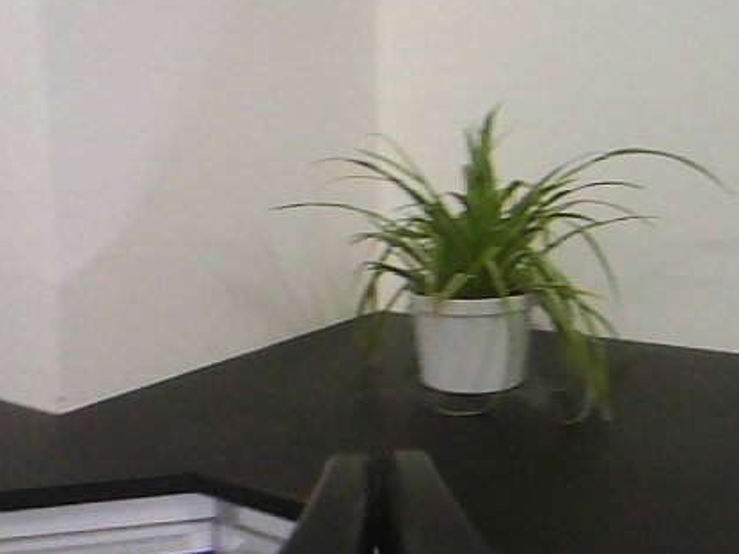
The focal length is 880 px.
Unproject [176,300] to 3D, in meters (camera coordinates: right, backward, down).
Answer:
(-0.272, -1.238, 0.034)

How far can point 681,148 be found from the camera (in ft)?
4.14

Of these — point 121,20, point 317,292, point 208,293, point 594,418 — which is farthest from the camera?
point 317,292

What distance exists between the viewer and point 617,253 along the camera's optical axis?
4.389ft

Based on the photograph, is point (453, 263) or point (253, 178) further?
point (253, 178)

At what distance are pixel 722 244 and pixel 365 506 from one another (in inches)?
49.39

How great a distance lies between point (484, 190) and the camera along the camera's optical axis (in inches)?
44.18

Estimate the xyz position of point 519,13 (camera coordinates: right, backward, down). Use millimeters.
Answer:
(235, -1379, -412)

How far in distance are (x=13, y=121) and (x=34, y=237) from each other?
0.14 metres

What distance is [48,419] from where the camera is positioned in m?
1.04

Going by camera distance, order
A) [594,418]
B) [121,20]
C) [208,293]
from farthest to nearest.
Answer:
[208,293]
[121,20]
[594,418]

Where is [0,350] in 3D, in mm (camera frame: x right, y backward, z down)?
(-464, -1112, 93)

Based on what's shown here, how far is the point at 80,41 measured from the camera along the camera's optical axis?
1.07m

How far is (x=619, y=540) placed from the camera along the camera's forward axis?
0.71 m

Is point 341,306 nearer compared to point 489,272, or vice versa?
point 489,272

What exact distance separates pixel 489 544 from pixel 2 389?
2.272ft

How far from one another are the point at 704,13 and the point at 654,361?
1.592 ft

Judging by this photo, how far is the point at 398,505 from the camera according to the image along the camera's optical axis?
0.10m

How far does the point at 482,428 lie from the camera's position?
0.98 metres

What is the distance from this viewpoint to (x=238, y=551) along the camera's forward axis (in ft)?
2.80

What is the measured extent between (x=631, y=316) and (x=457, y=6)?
1.887 ft

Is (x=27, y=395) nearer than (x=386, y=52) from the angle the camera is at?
Yes

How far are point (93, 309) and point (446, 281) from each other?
447 mm
